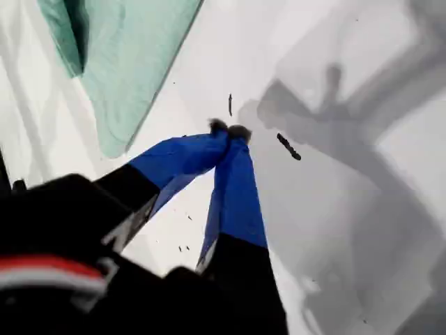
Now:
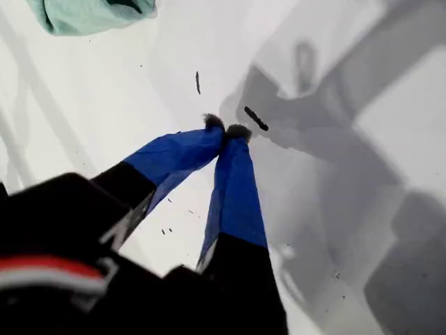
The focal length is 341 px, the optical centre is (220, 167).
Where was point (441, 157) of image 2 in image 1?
out of view
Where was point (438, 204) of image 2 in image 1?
out of view
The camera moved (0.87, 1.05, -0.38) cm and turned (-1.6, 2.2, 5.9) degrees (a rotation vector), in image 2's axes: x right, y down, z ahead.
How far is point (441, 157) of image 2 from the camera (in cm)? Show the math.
Match in image 1: out of view, so can't triangulate
Depth ≈ 10.8 cm
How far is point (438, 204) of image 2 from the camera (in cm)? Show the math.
Match in image 1: out of view, so can't triangulate
Depth ≈ 11.3 cm
